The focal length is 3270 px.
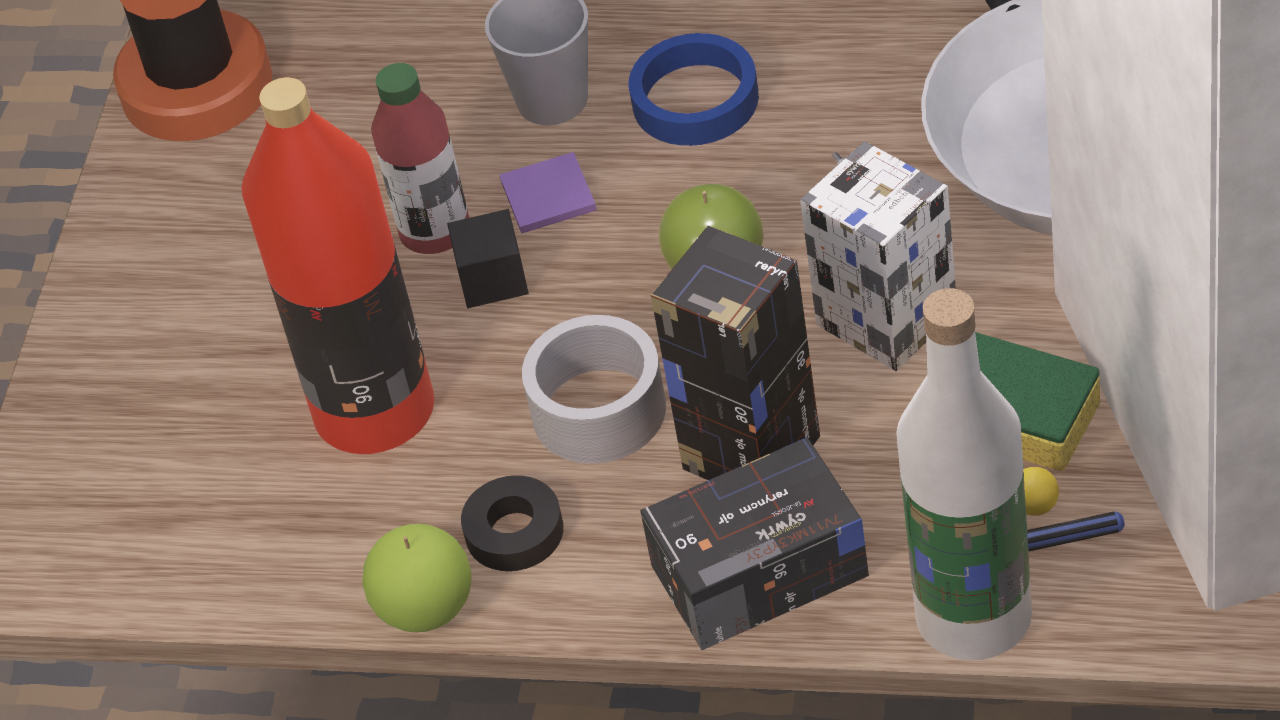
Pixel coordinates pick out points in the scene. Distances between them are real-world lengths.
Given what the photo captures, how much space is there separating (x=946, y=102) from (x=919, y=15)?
12.6cm

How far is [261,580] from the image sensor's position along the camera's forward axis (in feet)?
7.325

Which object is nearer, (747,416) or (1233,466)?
(1233,466)

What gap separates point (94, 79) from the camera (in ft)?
12.889

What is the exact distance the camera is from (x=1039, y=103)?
2431mm

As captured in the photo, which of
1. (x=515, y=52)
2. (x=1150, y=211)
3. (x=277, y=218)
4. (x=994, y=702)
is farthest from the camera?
(x=994, y=702)

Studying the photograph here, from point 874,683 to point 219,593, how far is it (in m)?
0.453

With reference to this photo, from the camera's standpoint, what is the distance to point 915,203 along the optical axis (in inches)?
86.88

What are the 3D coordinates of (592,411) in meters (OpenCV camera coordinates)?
(-0.032, 0.035, 2.231)

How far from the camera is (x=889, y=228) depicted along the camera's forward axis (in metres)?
2.195

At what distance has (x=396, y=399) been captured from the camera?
2.264m

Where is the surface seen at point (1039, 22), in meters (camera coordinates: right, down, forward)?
(0.300, -0.253, 2.454)

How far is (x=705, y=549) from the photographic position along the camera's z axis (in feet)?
6.964

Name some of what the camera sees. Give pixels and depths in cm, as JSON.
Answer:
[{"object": "bottle", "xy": [963, 495], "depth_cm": 198.7}]

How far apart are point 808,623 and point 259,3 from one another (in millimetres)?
776

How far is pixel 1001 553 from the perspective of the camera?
2.040 meters

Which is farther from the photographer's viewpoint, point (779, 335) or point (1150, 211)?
point (779, 335)

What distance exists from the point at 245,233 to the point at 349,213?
342mm
